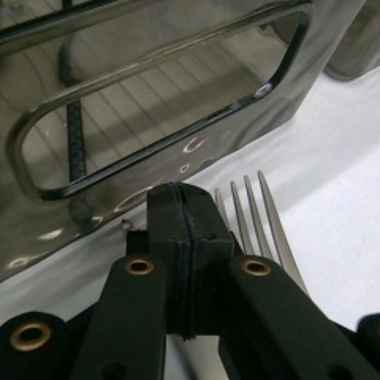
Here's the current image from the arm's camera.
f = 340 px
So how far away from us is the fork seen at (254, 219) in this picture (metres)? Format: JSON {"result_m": 0.131}
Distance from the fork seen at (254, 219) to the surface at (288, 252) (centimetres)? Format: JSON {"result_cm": 1.7}
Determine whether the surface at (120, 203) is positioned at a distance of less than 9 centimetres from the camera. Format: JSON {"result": false}
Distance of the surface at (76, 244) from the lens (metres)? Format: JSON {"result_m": 0.114}
